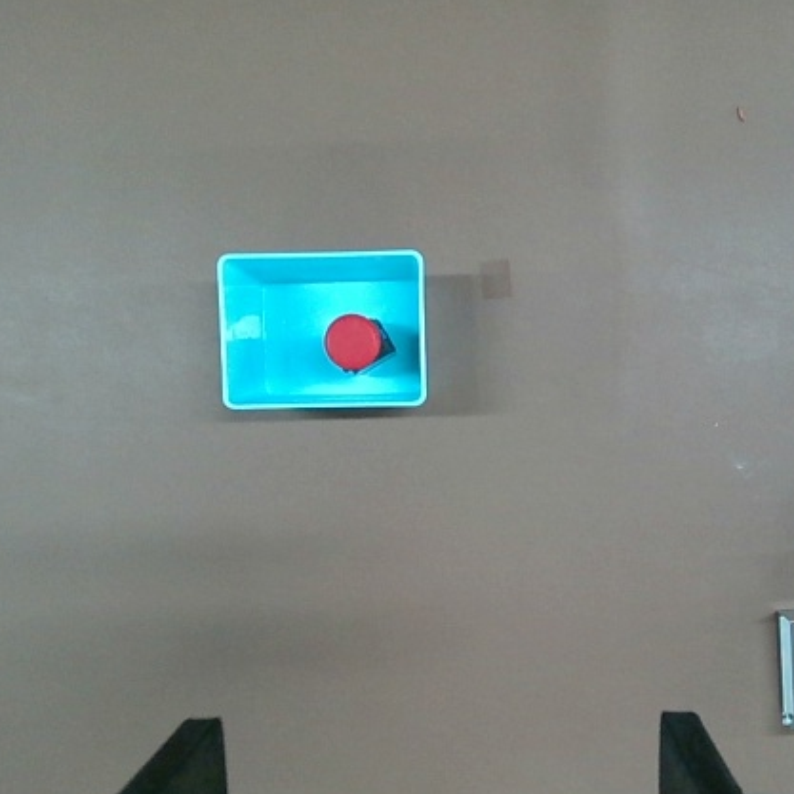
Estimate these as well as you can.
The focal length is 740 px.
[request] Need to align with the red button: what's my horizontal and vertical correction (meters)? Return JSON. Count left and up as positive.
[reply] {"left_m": 0.084, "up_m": 0.112}
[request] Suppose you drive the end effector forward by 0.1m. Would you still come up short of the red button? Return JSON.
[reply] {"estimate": true}
